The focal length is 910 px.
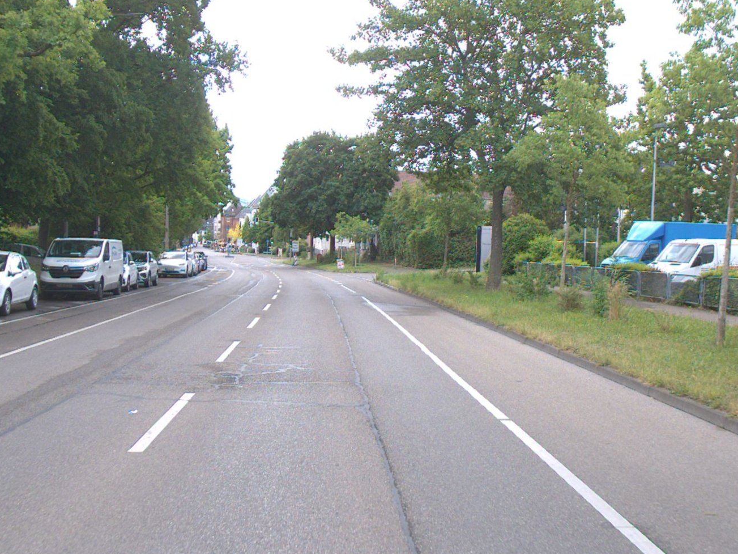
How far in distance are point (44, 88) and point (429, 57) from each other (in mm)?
11916

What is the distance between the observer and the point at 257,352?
48.2 ft

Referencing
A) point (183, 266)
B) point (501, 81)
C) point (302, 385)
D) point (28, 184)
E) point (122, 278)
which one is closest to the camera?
point (302, 385)

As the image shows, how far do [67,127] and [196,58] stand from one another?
1081 centimetres

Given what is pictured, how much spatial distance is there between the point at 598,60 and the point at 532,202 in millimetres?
5326

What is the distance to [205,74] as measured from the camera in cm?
4181

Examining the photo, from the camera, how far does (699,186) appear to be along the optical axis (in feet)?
156

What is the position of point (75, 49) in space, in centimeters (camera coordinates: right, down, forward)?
(-735, -542, 2264)

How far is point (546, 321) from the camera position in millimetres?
18900

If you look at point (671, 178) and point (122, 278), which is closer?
point (122, 278)

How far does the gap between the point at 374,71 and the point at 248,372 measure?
1946 centimetres

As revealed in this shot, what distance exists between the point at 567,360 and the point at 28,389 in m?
7.95

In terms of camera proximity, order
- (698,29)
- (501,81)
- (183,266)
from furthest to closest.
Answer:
(183,266), (501,81), (698,29)

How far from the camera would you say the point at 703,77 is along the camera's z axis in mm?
13678

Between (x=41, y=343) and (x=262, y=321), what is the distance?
6.61 meters

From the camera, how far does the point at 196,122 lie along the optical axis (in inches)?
1715

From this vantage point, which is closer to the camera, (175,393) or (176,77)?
(175,393)

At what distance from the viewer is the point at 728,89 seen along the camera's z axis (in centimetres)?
1299

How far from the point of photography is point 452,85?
28.9 meters

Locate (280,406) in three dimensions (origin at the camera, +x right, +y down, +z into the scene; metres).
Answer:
(-0.91, 1.26, 9.34)

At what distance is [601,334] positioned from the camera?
51.7ft

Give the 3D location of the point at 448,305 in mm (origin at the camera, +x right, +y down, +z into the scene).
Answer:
(2341, 822, 27208)

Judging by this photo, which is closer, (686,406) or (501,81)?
(686,406)
